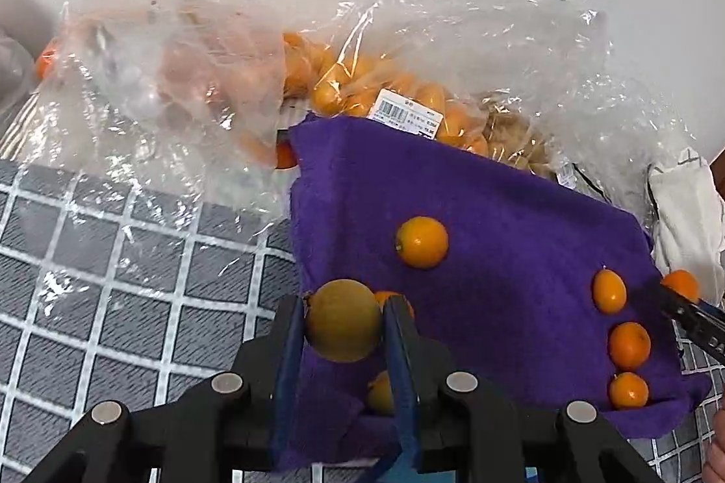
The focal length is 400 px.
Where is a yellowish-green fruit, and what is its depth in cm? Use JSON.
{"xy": [342, 318], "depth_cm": 11.2}
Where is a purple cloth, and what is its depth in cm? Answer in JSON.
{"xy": [485, 222], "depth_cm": 30.8}
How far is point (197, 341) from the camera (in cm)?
19.3
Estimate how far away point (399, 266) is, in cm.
25.7
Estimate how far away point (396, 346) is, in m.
0.094
